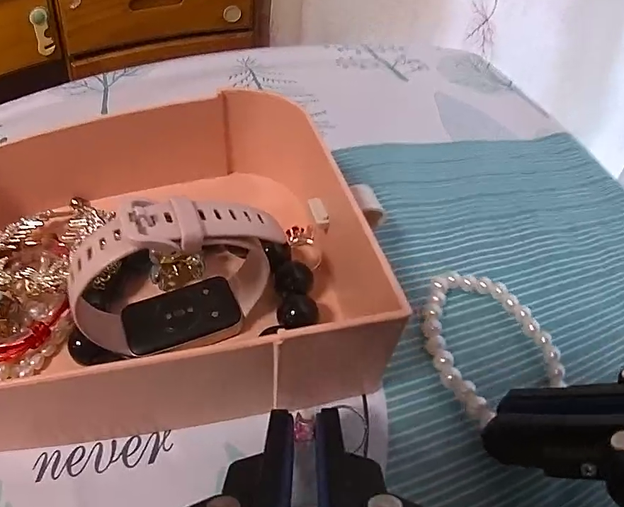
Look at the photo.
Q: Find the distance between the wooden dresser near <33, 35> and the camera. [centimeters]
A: About 56 cm
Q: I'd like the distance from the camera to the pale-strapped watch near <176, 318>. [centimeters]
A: About 15 cm
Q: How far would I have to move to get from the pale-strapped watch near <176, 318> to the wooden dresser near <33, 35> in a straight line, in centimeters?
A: About 71 cm
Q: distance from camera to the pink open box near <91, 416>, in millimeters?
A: About 111 mm
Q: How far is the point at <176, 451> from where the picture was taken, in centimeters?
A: About 13 cm
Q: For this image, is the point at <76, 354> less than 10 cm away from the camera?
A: No
